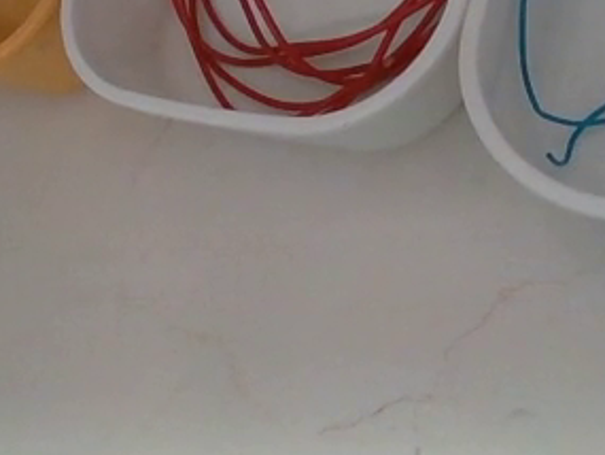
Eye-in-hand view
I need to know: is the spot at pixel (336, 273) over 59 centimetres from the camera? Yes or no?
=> No
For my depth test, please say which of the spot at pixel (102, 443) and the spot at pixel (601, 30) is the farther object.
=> The spot at pixel (102, 443)
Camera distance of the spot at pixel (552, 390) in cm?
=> About 27.9 centimetres
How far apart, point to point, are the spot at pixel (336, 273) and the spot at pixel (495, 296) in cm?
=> About 6.0 centimetres
